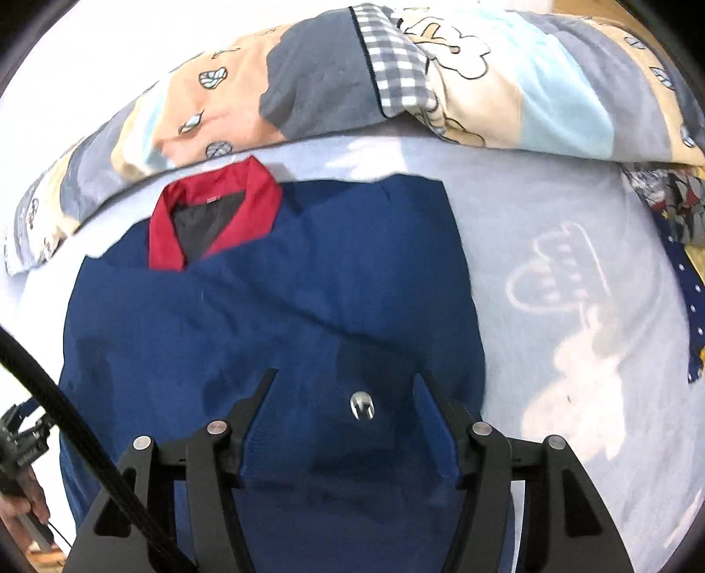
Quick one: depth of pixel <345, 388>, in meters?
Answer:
0.170
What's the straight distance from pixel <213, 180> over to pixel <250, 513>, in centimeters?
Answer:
33.9
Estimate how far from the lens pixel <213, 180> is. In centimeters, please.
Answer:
27.0
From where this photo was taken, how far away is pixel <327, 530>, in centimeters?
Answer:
13.7
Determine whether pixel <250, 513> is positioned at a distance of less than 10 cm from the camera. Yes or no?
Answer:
No
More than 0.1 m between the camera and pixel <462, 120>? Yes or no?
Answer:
Yes
